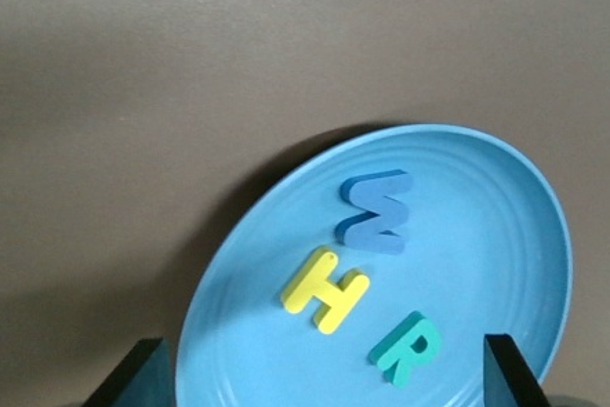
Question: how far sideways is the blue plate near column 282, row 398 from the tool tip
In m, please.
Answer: left by 0.025 m

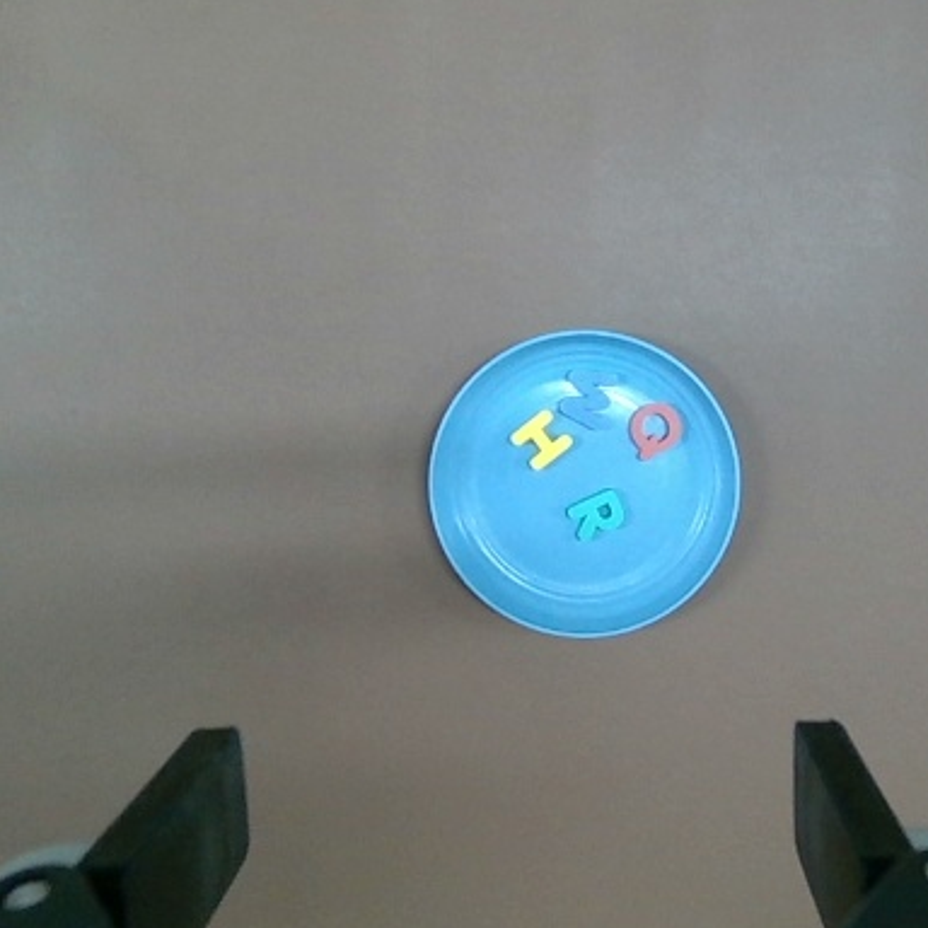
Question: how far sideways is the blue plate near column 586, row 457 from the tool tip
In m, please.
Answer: right by 0.017 m

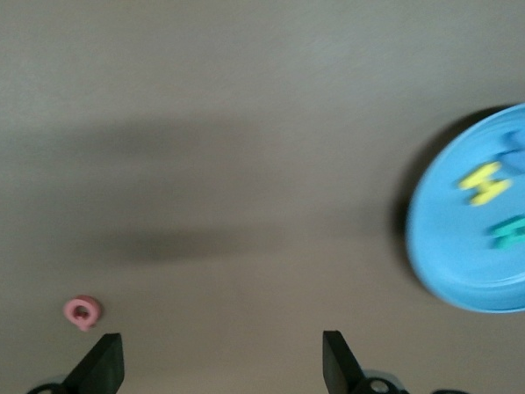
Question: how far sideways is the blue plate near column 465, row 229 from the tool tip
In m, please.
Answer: right by 0.223 m

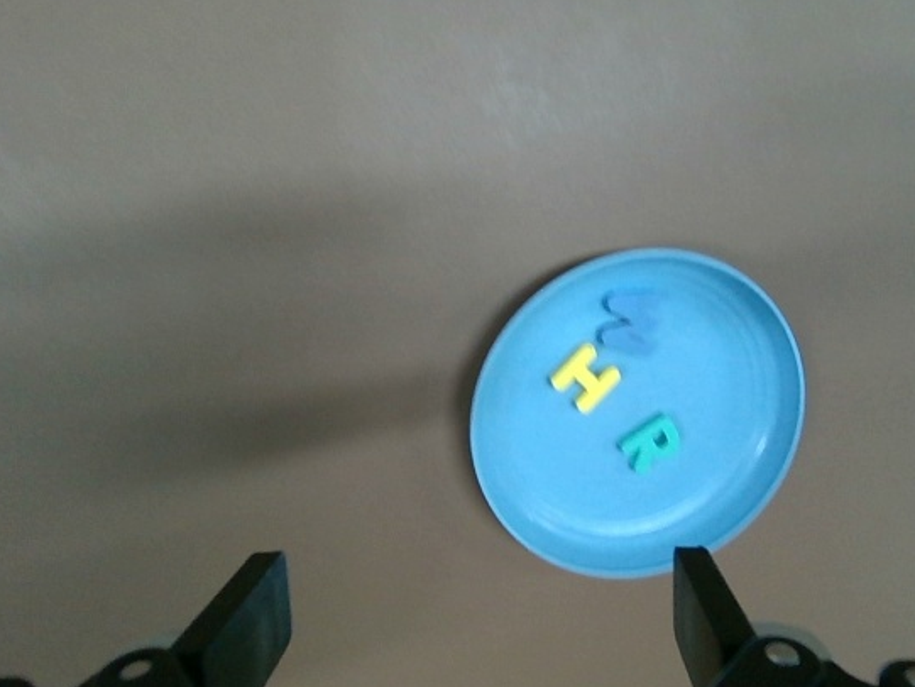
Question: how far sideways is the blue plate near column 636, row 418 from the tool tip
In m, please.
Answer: right by 0.079 m

